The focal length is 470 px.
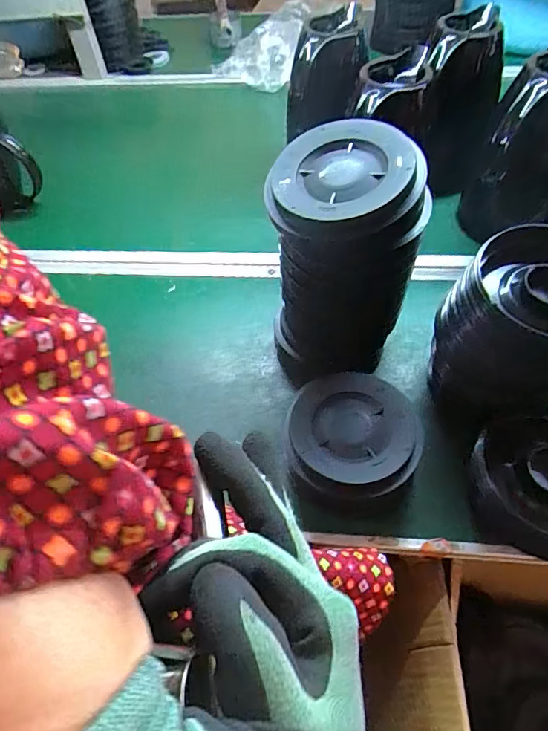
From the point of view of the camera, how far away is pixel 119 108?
0.955m

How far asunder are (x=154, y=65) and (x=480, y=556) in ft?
3.496

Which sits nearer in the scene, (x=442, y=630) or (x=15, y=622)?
(x=15, y=622)

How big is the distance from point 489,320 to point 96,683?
411 millimetres

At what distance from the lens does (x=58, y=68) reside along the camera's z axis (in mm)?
968

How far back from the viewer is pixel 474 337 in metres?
0.444

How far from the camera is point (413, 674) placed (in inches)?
16.41

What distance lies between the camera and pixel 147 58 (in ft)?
3.201

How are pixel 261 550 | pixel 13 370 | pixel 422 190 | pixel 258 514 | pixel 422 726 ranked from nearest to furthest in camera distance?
1. pixel 13 370
2. pixel 261 550
3. pixel 258 514
4. pixel 422 190
5. pixel 422 726

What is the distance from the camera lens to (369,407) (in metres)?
0.426

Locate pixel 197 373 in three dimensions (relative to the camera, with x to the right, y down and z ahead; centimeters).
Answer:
(-8.6, 0.9, 53.3)

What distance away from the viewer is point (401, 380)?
1.692ft

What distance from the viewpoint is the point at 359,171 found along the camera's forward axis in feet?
1.176

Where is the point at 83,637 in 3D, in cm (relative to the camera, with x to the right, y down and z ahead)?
(-5.3, 7.6, 13.1)

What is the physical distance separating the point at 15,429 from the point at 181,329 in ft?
1.491

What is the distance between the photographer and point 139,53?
1008 millimetres

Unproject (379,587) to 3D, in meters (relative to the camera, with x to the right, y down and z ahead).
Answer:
(0.075, 0.157, 0.330)

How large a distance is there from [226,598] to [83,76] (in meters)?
1.103

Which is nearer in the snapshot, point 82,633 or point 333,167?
point 82,633

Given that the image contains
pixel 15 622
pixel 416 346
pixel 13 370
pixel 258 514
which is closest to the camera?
pixel 15 622

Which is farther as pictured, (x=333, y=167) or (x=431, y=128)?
(x=431, y=128)

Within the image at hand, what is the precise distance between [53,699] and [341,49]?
0.724 m

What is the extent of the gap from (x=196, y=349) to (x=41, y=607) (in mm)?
436
